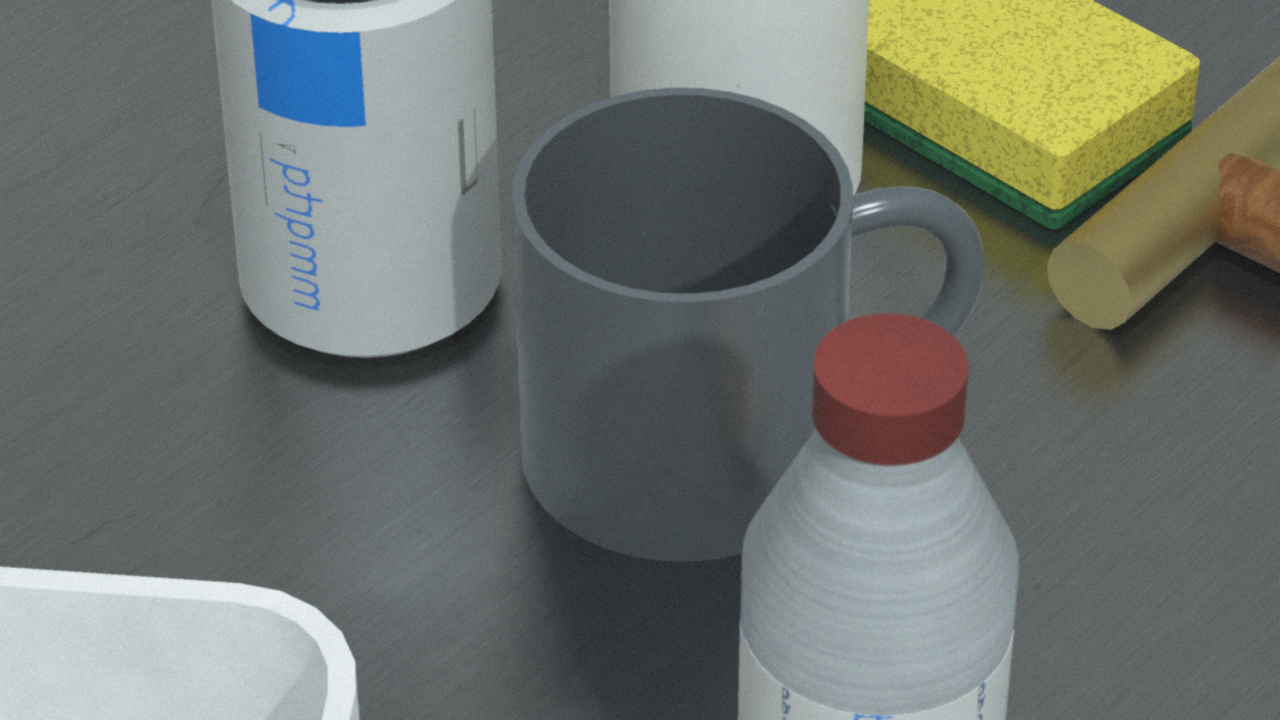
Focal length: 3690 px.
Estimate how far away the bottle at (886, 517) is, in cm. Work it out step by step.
Actual size ≈ 5.0 cm
Edges: (755, 515), (1004, 520)
Size in the image = √((1004 - 755)² + (520 - 515)²) = 249 px
Distance from the camera = focal length × actual size / size in the image = 3690 × 5.0 / 249 = 74.1 cm
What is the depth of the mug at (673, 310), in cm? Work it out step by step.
Actual size ≈ 11.4 cm
Edges: (523, 464), (834, 146)
Size in the image = √((834 - 523)² + (464 - 146)²) = 445 px
Distance from the camera = focal length × actual size / size in the image = 3690 × 11.4 / 445 = 94.5 cm
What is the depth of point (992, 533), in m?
0.735
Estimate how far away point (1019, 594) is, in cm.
90.9
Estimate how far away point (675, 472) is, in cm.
89.8
